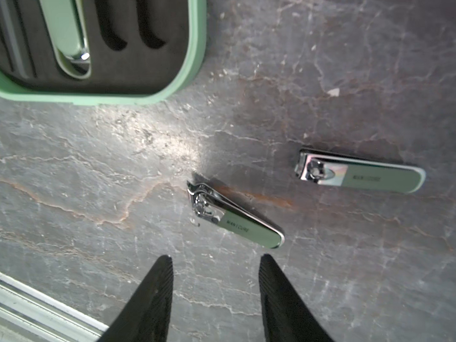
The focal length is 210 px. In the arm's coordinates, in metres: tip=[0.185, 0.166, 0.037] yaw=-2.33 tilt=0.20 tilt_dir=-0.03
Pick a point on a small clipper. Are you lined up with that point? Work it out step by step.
Small clipper: pixel (214, 208)
Spot straight below the gripper: (224, 228)
Error right in the image ≈ -0.007 m
Error up in the image ≈ 0.013 m
Image right, in the arm's axes = (cos(yaw), sin(yaw)) = (cos(-2.33), sin(-2.33)) = (-0.688, -0.725)
Image up, in the arm's axes = (-sin(yaw), cos(yaw)) = (0.725, -0.688)
Move = error right × image right + error up × image up = -0.007 × (-0.688, -0.725) + 0.013 × (0.725, -0.688) = (0.014, -0.004) m
New position = tip + move = (0.185, 0.166) + (0.014, -0.004) = (0.199, 0.162) m
Length of the move = √(0.014² + (-0.004)²) = 0.015 m
Lined up (within 0.02 m)? 0.015 < 0.02, so yes
